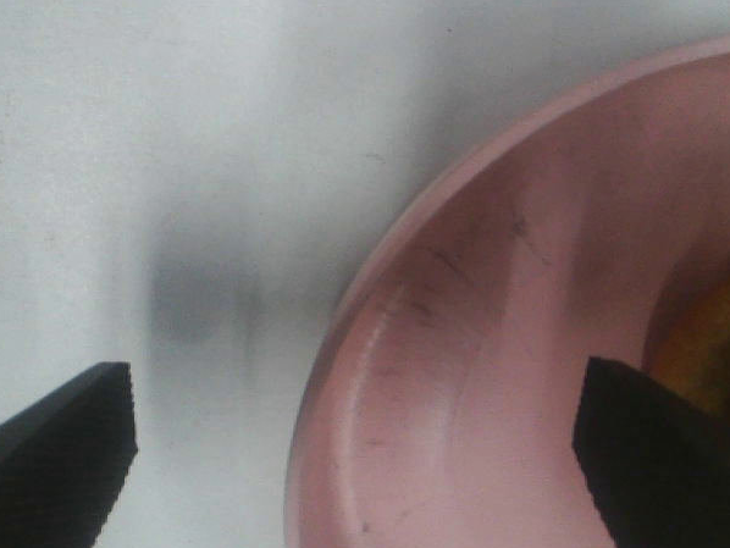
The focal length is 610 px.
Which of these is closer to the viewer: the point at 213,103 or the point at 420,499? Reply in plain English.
The point at 213,103 sits closer.

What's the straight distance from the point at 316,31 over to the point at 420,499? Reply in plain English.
Best guess: 4.9 inches.

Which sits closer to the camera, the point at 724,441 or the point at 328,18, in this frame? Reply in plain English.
The point at 724,441 is the nearer one.

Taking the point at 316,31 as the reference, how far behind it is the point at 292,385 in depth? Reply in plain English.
0.9 inches, approximately.

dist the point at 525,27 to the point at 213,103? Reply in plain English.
Just about 2.9 inches.

